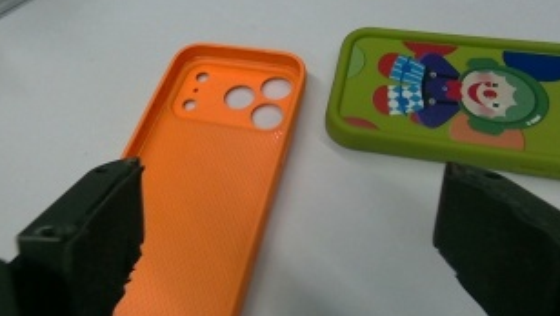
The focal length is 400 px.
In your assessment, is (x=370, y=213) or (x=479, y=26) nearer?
(x=370, y=213)

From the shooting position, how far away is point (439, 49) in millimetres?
211

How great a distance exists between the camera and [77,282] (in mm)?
63

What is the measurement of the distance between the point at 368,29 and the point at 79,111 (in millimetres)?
170

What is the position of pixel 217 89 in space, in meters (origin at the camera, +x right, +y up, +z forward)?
(-0.035, 0.038, 0.217)

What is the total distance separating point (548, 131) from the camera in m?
0.180

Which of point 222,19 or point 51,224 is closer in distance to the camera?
point 51,224

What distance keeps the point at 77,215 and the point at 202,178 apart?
120 millimetres

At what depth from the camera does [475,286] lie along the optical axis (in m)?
0.087

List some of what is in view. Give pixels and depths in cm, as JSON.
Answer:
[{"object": "orange phone case", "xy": [217, 206], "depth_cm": 18.0}]

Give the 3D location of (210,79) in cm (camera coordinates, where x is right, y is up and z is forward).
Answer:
(-4.0, 4.5, 22.2)

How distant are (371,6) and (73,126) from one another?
0.192 metres

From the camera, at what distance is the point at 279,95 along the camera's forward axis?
214 millimetres

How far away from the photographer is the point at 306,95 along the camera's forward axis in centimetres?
21.3

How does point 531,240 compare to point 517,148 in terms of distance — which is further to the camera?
point 517,148

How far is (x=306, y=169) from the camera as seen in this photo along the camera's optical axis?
18.9 cm

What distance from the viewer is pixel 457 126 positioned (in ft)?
0.604

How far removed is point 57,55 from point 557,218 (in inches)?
10.78
